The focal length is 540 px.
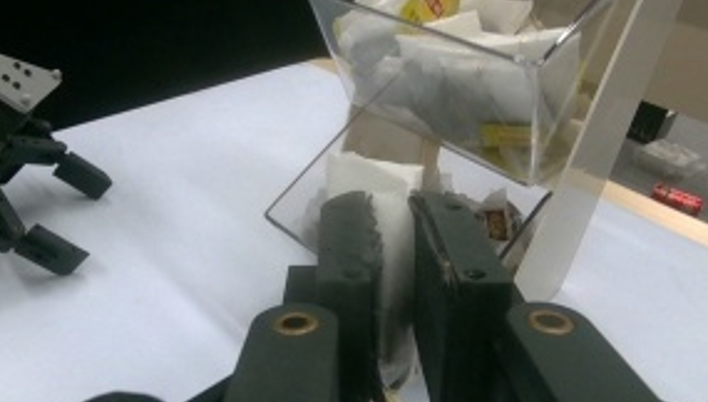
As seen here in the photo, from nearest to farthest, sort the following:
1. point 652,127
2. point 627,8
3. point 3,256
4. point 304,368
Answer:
point 304,368, point 627,8, point 3,256, point 652,127

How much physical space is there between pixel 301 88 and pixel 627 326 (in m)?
0.43

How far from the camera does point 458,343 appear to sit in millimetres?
77

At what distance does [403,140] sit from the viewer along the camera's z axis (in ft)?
1.11

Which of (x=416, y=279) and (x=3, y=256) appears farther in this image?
(x=3, y=256)

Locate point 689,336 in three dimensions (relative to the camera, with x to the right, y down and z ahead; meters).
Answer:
(0.228, 0.092, 0.371)

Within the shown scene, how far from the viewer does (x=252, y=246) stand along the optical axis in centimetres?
40.6

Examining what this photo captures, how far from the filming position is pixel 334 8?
0.831ft

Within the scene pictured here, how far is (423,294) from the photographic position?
0.294 ft

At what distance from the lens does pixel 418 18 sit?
278 mm

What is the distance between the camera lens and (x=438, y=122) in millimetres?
276

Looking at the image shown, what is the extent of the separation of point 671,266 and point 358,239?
426 millimetres

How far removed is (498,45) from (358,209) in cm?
15.7

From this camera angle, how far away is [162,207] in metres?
0.44

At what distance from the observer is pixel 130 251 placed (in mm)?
390

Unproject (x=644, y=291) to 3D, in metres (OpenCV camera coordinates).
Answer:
(0.215, 0.067, 0.404)

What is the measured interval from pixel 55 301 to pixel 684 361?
1.340 feet

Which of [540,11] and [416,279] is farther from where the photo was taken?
[540,11]

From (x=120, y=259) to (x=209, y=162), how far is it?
14.0 centimetres

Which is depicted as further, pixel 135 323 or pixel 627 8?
pixel 135 323

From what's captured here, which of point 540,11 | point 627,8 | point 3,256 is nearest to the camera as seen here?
point 627,8

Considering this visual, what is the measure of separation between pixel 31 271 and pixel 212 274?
4.83 inches

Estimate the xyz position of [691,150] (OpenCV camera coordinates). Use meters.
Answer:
(1.213, -0.183, 1.962)
